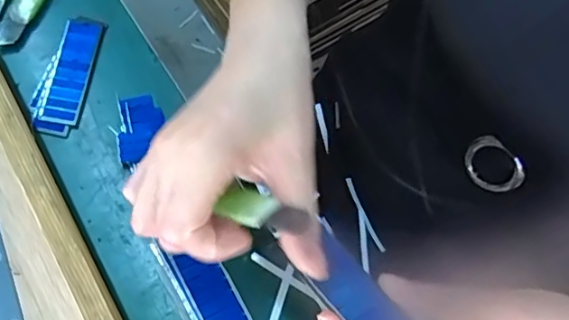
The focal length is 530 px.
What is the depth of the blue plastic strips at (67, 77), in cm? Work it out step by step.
Edge pixels: (83, 17), (49, 134)
Physical size: about 9.5 cm
Size in the image = sqrt((83 - 49)^2 + (134 - 17)^2) = 122 px
Distance from the camera = focal length * physical size / size in the image = 530 * 9.5 / 122 = 41.3 cm
